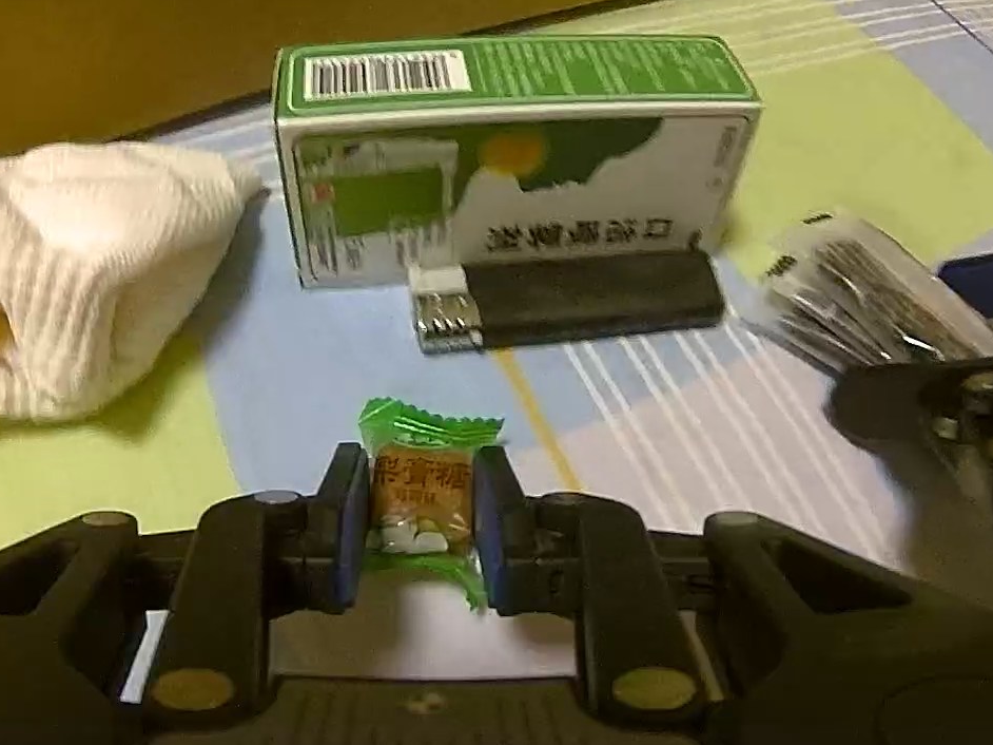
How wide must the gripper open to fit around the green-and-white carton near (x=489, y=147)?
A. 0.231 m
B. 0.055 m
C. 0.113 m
B.
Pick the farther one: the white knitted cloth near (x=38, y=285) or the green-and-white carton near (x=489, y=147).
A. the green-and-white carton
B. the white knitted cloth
A.
